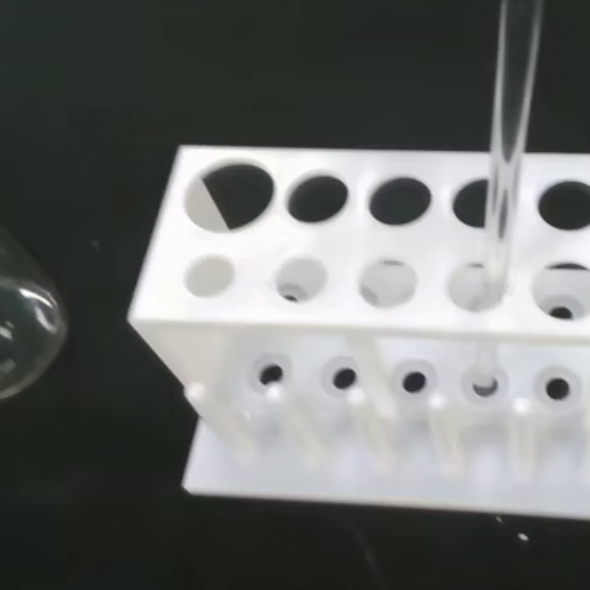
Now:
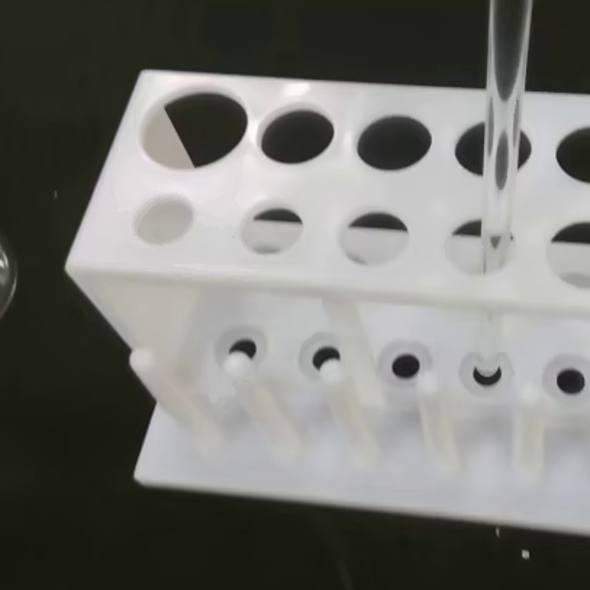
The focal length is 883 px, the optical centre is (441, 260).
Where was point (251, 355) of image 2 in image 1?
[281, 381]
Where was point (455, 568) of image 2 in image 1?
[466, 554]
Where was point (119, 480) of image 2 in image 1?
[168, 488]
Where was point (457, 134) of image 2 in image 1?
[454, 191]
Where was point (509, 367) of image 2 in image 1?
[504, 378]
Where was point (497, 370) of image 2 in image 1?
[494, 381]
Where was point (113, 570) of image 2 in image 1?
[173, 570]
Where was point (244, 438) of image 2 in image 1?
[278, 451]
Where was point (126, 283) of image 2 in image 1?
[180, 330]
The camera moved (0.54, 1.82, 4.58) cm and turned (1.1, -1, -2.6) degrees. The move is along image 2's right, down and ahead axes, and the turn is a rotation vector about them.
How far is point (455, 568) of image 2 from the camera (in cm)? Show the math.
In image 1: (466, 554)
Lens distortion: small
Without the rotation = (466, 554) rotated by (-1.1, 1, 2.6) degrees = (468, 574)
Parallax in x = 468 − 455 = 13 px
Pixels from centre = 468 − 441 = 27 px
Depth = (focal length × move right − pixels from centre × move ahead) ÷ parallax = (883 × 0.54 − 27 × 4.58) ÷ 13 = (476.82 − 123.66) ÷ 13 = 353.16 ÷ 13 = 27.2 cm
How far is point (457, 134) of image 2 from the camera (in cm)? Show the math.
In image 1: (454, 191)
Lens distortion: small
Without the rotation = (454, 191) rotated by (-1.1, 1, 2.6) degrees = (472, 209)
Parallax in y = 209 − 134 = 75 px
Pixels from centre = 209 − 260 = -51 px
Depth = (focal length × move down − pixels from centre × move ahead) ÷ parallax = (883 × 1.82 − (-51) × 4.58) ÷ 75 = (1607.06 − (-233.58)) ÷ 75 = 1840.64 ÷ 75 = 24.5 cm
